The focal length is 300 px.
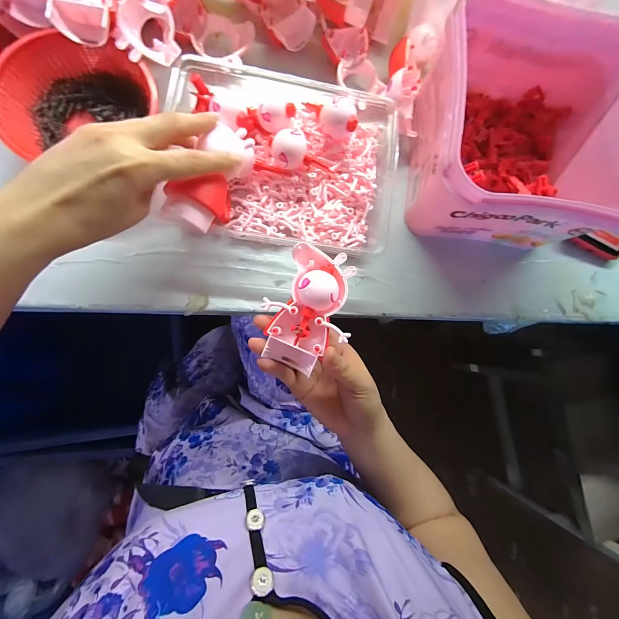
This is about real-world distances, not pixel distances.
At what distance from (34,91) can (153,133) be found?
19.3 cm

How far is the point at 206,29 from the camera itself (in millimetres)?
326

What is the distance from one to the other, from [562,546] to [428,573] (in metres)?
1.47

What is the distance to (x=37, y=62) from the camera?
27.8 cm

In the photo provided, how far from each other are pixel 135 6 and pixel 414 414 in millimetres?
1148

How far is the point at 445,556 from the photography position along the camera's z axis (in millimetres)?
294

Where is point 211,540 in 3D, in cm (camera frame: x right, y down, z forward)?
(-7.8, 18.4, 23.8)

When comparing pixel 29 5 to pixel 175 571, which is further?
pixel 29 5

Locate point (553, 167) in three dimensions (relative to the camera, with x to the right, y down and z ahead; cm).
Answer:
(28.7, -16.6, 35.0)

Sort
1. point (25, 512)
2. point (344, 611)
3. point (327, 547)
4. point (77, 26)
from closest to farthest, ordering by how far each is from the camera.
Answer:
point (344, 611) < point (327, 547) < point (77, 26) < point (25, 512)

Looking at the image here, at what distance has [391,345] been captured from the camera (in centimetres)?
108.9

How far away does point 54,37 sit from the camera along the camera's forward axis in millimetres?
276

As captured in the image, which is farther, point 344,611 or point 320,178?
point 320,178

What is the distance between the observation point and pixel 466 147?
13.35 inches

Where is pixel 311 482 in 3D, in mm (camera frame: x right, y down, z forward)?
(2, 171, 295)

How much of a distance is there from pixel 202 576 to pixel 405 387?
96.8cm

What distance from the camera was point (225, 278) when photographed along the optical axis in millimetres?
306

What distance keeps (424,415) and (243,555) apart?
0.95 metres

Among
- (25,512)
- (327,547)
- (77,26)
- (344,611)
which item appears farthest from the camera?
(25,512)

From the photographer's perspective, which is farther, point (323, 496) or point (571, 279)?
point (571, 279)

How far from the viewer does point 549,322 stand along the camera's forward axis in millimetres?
352

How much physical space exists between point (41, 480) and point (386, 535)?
0.98 metres

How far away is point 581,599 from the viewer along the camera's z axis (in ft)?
3.68
